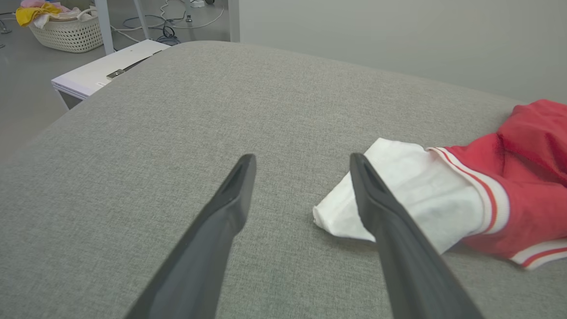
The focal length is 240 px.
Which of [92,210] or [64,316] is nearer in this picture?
[64,316]

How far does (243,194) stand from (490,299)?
19.2 cm

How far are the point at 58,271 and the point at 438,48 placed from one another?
2.398 feet

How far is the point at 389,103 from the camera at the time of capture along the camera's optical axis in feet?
0.979

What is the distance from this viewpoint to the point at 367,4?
0.514 meters

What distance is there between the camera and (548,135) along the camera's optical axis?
0.197 metres

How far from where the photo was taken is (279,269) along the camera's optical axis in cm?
16.3

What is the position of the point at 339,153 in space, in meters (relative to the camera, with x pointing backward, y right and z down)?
(-0.230, 0.055, -0.006)

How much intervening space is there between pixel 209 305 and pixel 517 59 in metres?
0.775

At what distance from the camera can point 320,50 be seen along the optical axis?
616 millimetres

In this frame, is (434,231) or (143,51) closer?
(434,231)

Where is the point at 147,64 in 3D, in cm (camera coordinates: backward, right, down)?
(-35.0, -20.3, -14.3)

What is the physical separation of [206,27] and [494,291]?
1.592 metres

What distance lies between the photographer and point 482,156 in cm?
22.0

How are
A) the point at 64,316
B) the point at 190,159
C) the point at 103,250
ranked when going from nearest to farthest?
the point at 64,316
the point at 103,250
the point at 190,159

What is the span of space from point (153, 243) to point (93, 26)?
127.0 centimetres

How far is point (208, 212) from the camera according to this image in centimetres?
7.7

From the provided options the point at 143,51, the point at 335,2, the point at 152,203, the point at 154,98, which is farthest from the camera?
the point at 143,51

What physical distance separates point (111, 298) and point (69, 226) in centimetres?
6.6

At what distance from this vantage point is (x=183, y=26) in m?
1.341

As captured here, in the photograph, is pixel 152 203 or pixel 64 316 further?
pixel 152 203

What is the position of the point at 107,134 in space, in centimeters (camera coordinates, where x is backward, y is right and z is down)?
(-23.3, -17.1, -2.4)

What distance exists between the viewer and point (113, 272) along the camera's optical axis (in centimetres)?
15.6
